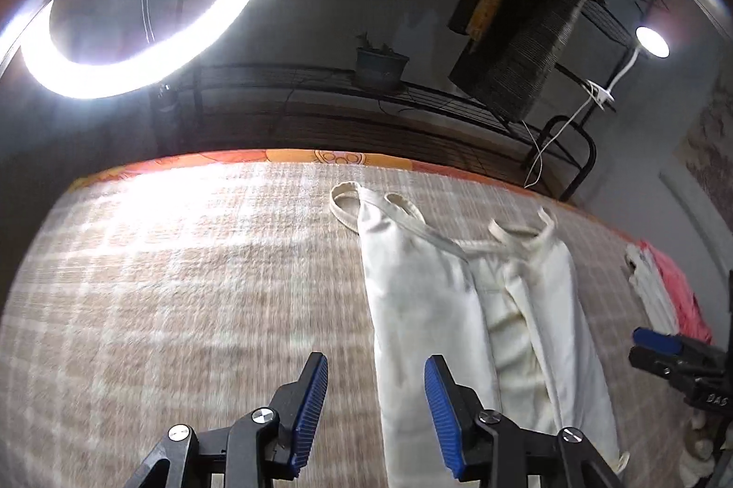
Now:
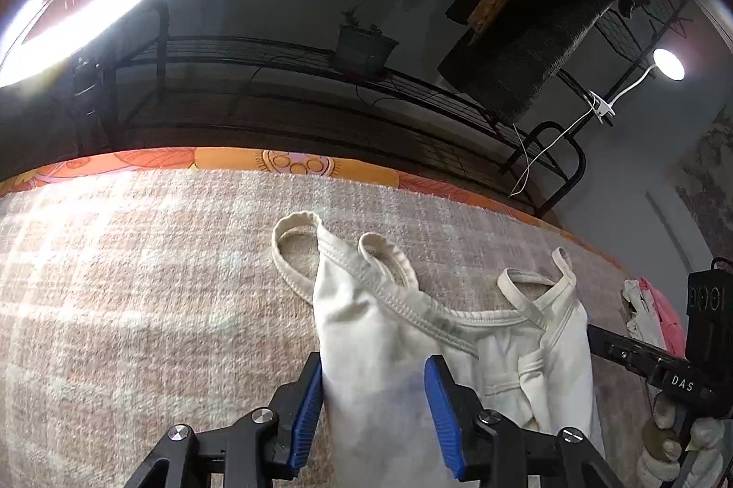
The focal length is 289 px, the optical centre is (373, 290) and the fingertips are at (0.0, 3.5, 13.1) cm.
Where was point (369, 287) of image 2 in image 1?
[390, 215]
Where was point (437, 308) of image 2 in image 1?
[437, 232]
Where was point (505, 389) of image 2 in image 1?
[494, 291]
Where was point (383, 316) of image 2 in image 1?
[399, 230]
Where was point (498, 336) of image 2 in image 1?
[487, 259]
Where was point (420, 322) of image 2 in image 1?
[423, 234]
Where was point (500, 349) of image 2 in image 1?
[490, 266]
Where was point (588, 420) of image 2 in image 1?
[574, 323]
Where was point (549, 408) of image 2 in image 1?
[536, 310]
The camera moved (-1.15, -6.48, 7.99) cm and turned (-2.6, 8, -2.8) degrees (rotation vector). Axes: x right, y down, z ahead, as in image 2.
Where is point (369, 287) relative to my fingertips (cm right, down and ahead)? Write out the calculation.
In image 1: (390, 215)
Lens distortion: small
Corrected for the turn = (390, 215) rotated by (2.6, -8, 2.8) degrees = (354, 201)
Parallax in y = 201 - 287 = -86 px
Pixels from centre = 201 - 290 = -89 px
Depth = (focal length * move down - pixels from centre * move ahead) / parallax = (289 * (-6.48) - (-89) * 7.99) / (-86) = (-1872.72 - (-711.11)) / (-86) = -1161.61 / (-86) = 13.5 cm
Right of the camera = (x - centre x) * depth / focal length = (369 - 373) * 13.5 / 289 = -0.2 cm
Down from the camera = (y - centre y) * depth / focal length = (287 - 290) * 13.5 / 289 = -0.1 cm
From the fingertips = (right, down, depth) - fingertips = (-0.2, -0.1, 13.5) - (0.0, 3.5, 13.1) = (-0.2, -3.6, 0.4) cm
Between the fingers? no
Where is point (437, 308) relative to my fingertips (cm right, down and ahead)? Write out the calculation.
In image 1: (437, 232)
Lens distortion: small
Corrected for the turn = (437, 232) rotated by (2.6, -8, 2.8) degrees = (399, 222)
Parallax in y = 222 - 308 = -86 px
Pixels from centre = 222 - 290 = -68 px
Depth = (focal length * move down - pixels from centre * move ahead) / parallax = (289 * (-6.48) - (-68) * 7.99) / (-86) = (-1872.72 - (-543.32)) / (-86) = -1329.4 / (-86) = 15.5 cm
Right of the camera = (x - centre x) * depth / focal length = (437 - 373) * 15.5 / 289 = 3.4 cm
Down from the camera = (y - centre y) * depth / focal length = (308 - 290) * 15.5 / 289 = 1.0 cm
From the fingertips = (right, down, depth) - fingertips = (3.4, 1.0, 15.5) - (0.0, 3.5, 13.1) = (3.4, -2.5, 2.4) cm
Between the fingers? no
